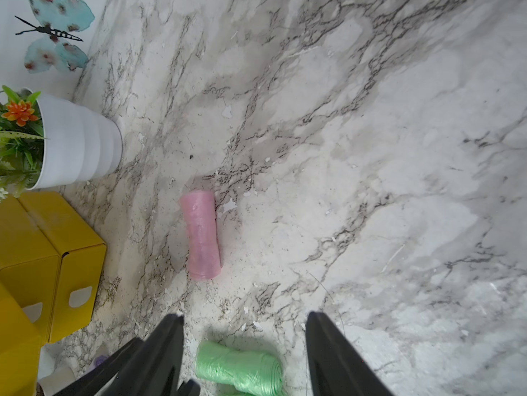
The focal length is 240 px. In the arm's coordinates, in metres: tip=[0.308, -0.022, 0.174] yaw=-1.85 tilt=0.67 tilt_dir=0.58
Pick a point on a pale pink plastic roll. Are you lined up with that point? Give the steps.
Pale pink plastic roll: at (197, 203)
Going straight down, the gripper lands at: (328, 239)
Offset right in the picture ≈ -0.146 m
Offset up in the picture ≈ 0.029 m
Picture right, in the arm's axes = (cos(yaw), sin(yaw)) = (cos(-1.85), sin(-1.85)) = (-0.276, -0.961)
Picture up, in the arm's axes = (-sin(yaw), cos(yaw)) = (0.961, -0.276)
Move = offset right × picture right + offset up × picture up = -0.146 × (-0.276, -0.961) + 0.029 × (0.961, -0.276) = (0.068, 0.132) m
Target = tip + move = (0.308, -0.022) + (0.068, 0.132) = (0.376, 0.110) m
Distance to move = √(0.068² + 0.132²) = 0.148 m
Lined up (within 0.02 m)? 0.148 ≥ 0.02, so no
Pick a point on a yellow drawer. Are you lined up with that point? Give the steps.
Yellow drawer: at (79, 246)
Going straight down, the gripper lands at: (328, 239)
Offset right in the picture ≈ -0.395 m
Offset up in the picture ≈ -0.053 m
Picture right, in the arm's axes = (cos(yaw), sin(yaw)) = (cos(-1.85), sin(-1.85)) = (-0.276, -0.961)
Picture up, in the arm's axes = (-sin(yaw), cos(yaw)) = (0.961, -0.276)
Move = offset right × picture right + offset up × picture up = -0.395 × (-0.276, -0.961) + (-0.053) × (0.961, -0.276) = (0.058, 0.394) m
Target = tip + move = (0.308, -0.022) + (0.058, 0.394) = (0.366, 0.372) m
Distance to move = √(0.058² + 0.394²) = 0.398 m
Lined up (within 0.02 m)? 0.398 ≥ 0.02, so no
